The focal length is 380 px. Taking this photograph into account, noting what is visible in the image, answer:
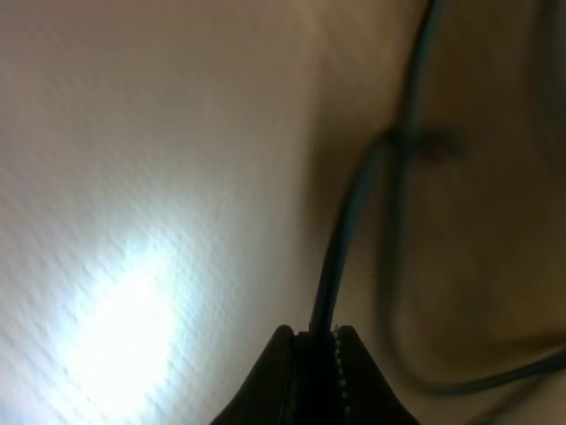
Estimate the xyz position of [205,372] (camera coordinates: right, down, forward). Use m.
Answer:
(-0.033, 0.069, 0.169)

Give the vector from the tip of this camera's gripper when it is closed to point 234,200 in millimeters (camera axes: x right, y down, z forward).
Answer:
(-27, -39, 62)

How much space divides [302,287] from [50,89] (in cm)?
12.3

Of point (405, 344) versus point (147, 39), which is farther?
point (405, 344)

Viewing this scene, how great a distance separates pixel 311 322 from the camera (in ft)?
0.541

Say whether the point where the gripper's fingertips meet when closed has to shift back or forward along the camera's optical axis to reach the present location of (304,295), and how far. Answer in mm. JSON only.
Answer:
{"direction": "forward", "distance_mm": 69}

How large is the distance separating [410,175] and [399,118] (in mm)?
24

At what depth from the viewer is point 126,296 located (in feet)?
0.532

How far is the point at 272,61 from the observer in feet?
0.485

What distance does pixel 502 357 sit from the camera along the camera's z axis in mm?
171

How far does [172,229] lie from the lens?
15.8cm

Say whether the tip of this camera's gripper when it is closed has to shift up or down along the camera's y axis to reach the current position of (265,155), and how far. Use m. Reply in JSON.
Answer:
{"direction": "up", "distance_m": 0.057}

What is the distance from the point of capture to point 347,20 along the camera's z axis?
0.478 ft

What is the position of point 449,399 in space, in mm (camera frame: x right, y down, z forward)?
(79, 89, 174)

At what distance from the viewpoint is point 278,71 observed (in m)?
0.148

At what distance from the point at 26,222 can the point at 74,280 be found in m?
0.029

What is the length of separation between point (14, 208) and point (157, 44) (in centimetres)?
8.4

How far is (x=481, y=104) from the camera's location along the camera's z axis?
0.498 feet

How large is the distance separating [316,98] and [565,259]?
13.4cm

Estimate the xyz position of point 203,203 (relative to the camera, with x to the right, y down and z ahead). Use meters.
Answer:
(-0.031, -0.004, 0.156)

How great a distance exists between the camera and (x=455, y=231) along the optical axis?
16.0 cm

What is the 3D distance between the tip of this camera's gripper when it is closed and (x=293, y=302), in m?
0.070

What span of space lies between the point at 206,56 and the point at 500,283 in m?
0.157
